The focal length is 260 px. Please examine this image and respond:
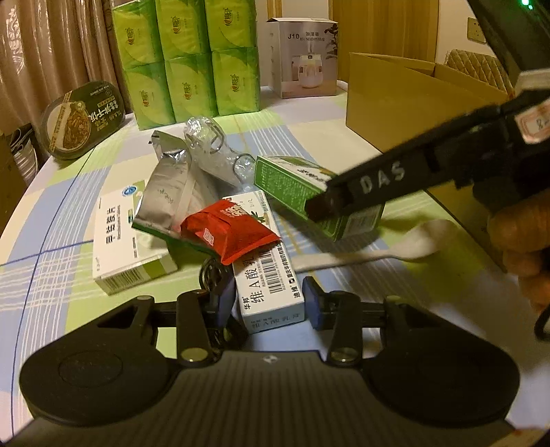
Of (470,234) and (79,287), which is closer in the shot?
(79,287)

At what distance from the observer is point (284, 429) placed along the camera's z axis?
3.8 centimetres

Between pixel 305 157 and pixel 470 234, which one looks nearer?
pixel 470 234

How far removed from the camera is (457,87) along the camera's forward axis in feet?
0.553

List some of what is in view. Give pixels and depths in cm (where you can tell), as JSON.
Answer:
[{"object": "pale spoon", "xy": [417, 243], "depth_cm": 19.8}, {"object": "red packet", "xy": [228, 228], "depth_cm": 15.6}, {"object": "white barcode box", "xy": [266, 275], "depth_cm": 14.9}, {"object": "silver foil pouch", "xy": [165, 195], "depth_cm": 19.3}, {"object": "dark cable", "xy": [210, 275]}]

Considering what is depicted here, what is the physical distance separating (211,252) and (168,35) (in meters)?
0.384

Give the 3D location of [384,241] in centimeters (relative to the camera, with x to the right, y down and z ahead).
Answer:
(10.2, 1.9, 21.5)

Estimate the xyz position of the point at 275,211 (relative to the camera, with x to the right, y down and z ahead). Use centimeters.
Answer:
(0.5, -0.8, 24.9)

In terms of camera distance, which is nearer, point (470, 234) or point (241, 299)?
point (241, 299)

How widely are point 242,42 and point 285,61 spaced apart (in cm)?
12.8

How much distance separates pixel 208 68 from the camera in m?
0.388

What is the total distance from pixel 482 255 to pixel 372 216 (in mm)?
137

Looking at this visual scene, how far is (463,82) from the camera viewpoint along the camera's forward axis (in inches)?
12.07

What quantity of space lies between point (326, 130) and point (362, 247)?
24.5 cm

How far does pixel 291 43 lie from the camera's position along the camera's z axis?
1.424ft

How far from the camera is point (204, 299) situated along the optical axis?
10.4cm

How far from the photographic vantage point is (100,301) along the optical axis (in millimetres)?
175

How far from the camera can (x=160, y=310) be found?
0.308 ft
